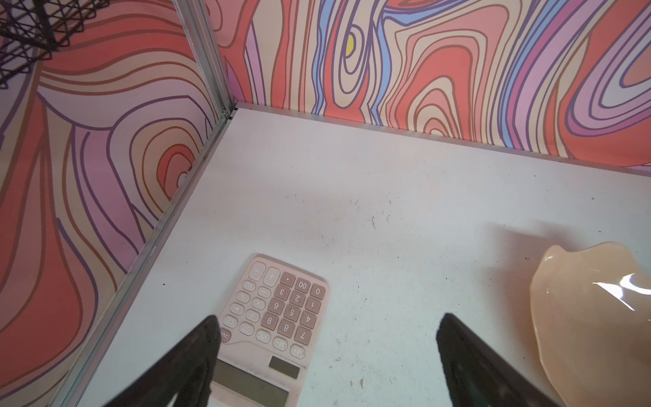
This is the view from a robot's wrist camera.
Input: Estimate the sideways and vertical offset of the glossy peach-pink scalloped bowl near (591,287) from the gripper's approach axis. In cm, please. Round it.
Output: right by 37; down by 16
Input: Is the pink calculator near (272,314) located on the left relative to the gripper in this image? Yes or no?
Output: yes
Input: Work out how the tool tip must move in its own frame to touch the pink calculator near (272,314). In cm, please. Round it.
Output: left by 7; down by 16; forward by 13
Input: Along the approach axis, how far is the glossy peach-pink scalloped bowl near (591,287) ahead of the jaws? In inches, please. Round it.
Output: 7
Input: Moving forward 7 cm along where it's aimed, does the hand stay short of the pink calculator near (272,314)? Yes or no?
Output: yes
